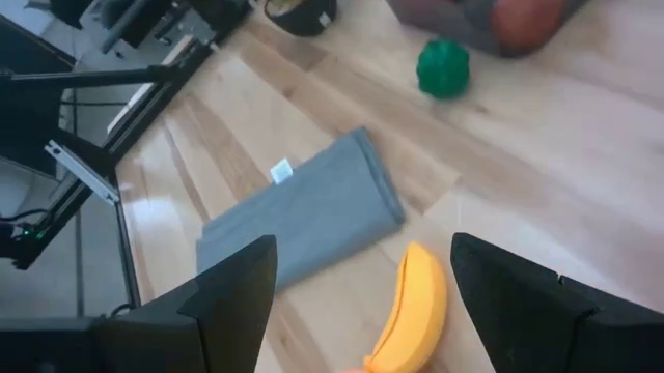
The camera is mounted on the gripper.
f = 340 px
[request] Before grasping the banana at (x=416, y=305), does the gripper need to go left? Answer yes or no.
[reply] no
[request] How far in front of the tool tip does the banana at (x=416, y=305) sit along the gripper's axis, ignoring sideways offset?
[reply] Roughly 0.084 metres.
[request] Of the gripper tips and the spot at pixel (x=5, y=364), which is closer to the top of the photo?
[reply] The gripper tips.
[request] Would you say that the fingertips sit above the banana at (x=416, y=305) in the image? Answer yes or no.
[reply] Yes.
